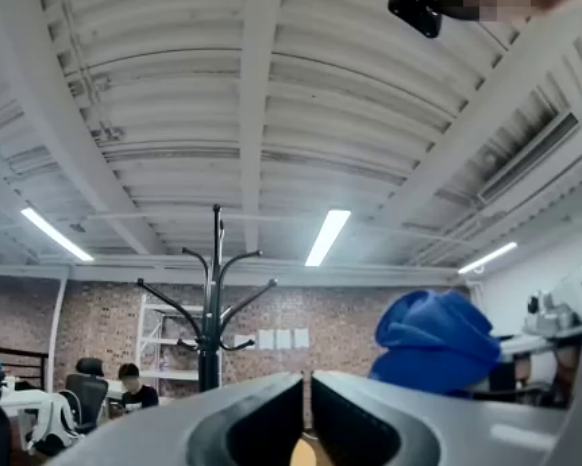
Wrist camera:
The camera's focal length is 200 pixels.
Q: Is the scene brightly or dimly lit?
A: Fairly bright, with ceiling lights on
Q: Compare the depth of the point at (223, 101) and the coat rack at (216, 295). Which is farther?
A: The more distant is the point at (223, 101).
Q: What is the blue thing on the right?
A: A crumpled blue cloth or fabric item
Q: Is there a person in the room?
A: Yes, someone with dark hair is at the lower left.
